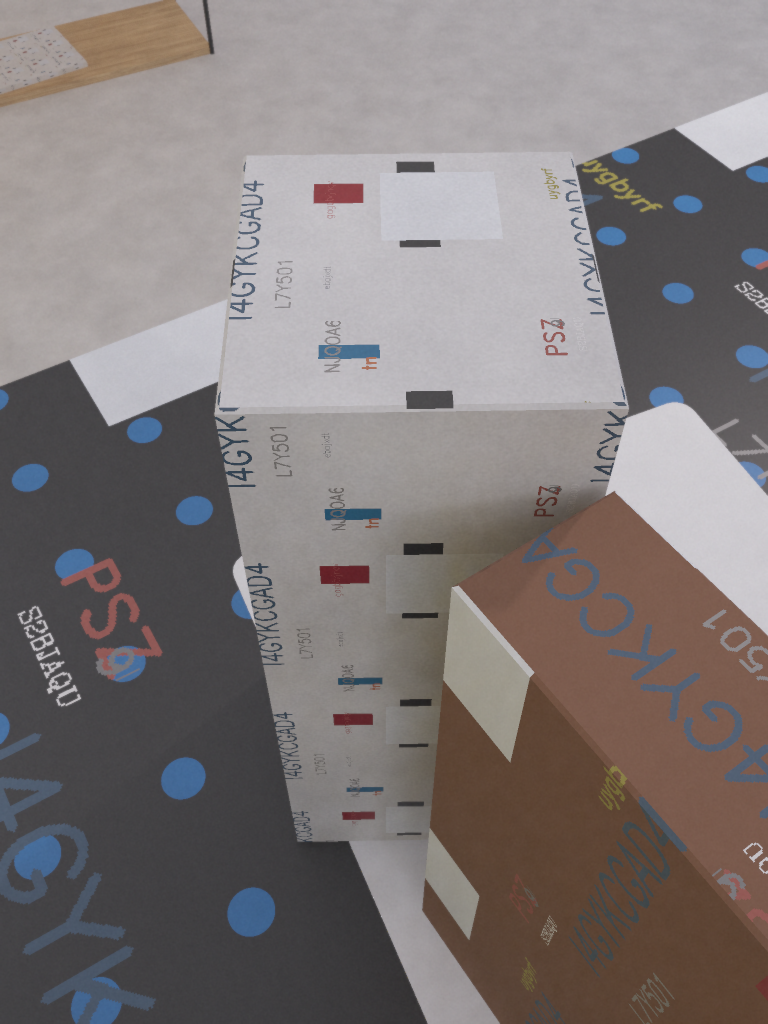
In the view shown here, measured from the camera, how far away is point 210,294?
63.17 inches

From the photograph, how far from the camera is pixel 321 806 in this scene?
301mm

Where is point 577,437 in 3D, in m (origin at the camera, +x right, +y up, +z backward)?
(0.033, 0.013, -0.173)

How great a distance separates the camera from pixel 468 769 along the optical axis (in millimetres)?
207

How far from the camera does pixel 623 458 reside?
0.421 metres

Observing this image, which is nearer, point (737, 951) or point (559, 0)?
point (737, 951)

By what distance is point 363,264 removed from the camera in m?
0.189

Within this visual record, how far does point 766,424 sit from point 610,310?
0.091 m

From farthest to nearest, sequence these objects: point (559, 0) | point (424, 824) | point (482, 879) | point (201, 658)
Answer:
point (559, 0) > point (201, 658) > point (424, 824) > point (482, 879)

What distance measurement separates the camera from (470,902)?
25.6 cm

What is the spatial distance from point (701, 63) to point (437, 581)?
2.110 m

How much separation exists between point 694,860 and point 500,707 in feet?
0.144

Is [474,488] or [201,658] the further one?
[201,658]

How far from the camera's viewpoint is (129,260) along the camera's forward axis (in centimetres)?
165.5

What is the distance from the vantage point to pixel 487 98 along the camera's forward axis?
1.942m

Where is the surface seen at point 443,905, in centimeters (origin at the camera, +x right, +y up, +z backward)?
(1.6, -10.9, -28.3)

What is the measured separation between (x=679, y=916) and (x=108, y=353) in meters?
0.373
